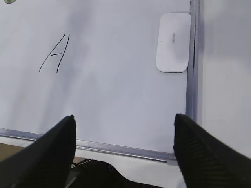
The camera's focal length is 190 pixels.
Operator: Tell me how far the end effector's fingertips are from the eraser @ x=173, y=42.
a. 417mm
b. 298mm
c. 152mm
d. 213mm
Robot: b
